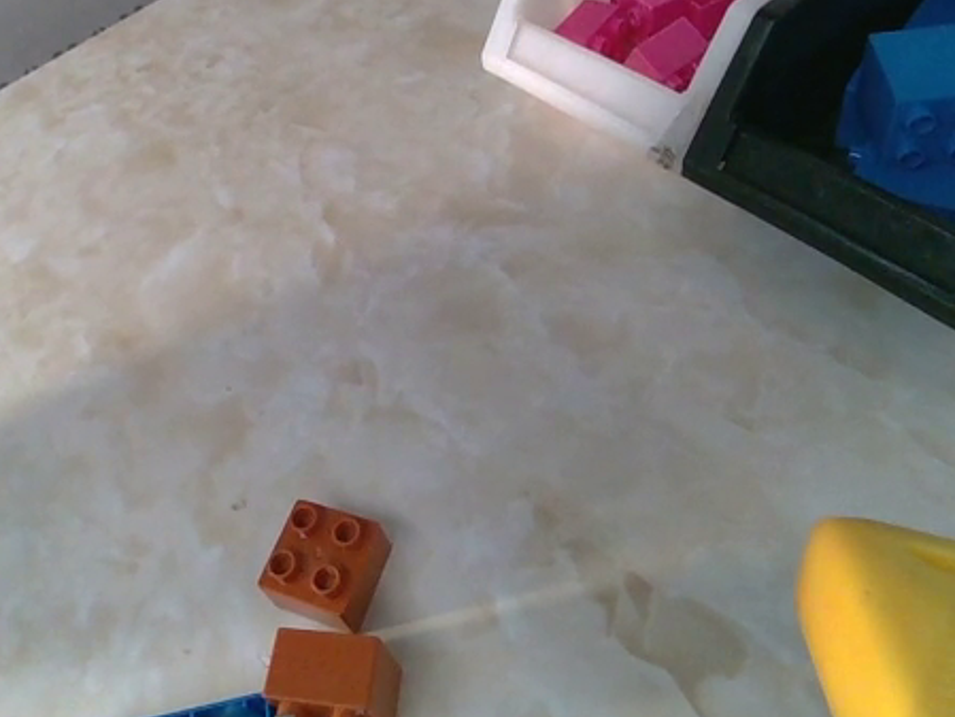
The real-world width of the orange-brown brick located at (x=330, y=556) is close to 0.035 m.
Relative to the camera, the orange-brown brick located at (x=330, y=556) sits at a depth of 0.268 m.
